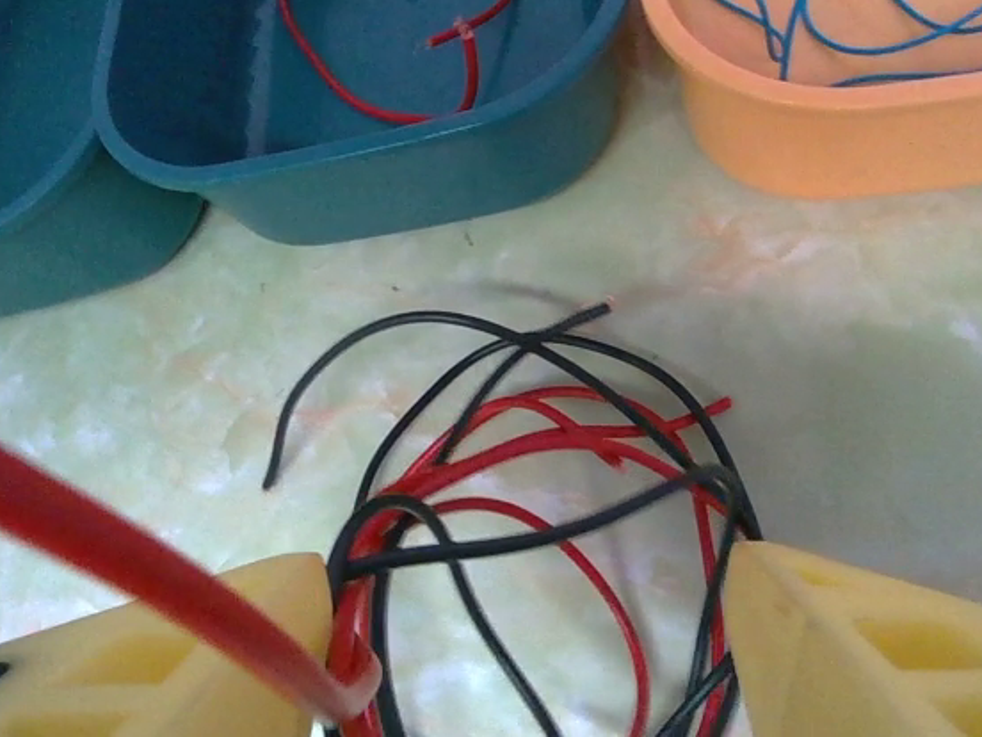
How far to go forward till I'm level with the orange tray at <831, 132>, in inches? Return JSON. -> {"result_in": 3.8}
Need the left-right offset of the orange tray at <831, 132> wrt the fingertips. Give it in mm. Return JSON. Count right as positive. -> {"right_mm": 73}
